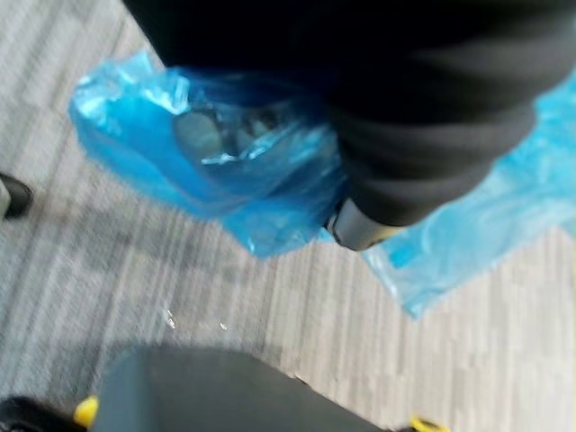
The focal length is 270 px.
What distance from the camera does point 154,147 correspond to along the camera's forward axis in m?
0.073

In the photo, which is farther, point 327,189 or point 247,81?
point 327,189

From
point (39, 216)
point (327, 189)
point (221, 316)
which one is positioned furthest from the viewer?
point (221, 316)

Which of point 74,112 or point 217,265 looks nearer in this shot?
point 74,112

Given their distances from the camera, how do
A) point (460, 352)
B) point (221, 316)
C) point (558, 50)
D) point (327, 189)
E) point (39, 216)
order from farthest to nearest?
point (460, 352) → point (221, 316) → point (39, 216) → point (327, 189) → point (558, 50)

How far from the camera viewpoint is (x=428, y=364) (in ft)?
3.063

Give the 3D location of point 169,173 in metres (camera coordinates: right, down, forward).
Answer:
(-0.036, -0.014, 0.078)

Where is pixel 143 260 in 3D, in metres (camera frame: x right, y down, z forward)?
(-0.268, 0.065, 0.477)

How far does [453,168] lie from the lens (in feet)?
0.198

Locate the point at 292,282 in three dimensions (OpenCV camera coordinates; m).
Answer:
(-0.009, 0.139, 0.646)

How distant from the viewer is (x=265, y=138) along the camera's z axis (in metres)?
0.068

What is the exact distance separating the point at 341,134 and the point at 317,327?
68.0cm

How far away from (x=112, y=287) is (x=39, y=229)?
137 mm

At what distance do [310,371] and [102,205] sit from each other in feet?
1.860

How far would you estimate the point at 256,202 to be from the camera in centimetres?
9.2

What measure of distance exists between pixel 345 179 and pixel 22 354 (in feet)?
1.792

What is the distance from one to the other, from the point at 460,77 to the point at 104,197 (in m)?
0.541

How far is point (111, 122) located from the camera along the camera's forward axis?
0.071 metres

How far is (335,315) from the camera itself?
71.8 cm

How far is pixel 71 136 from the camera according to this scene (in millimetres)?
442

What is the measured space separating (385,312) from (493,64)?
2.886 ft

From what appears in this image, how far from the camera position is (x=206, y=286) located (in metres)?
0.531

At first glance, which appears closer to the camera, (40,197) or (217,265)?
(40,197)
